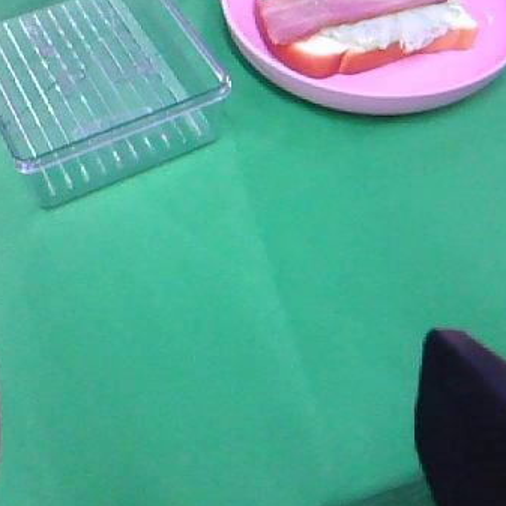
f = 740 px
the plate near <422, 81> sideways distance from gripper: right 0.151 m
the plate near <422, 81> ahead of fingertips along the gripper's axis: 0.383 m
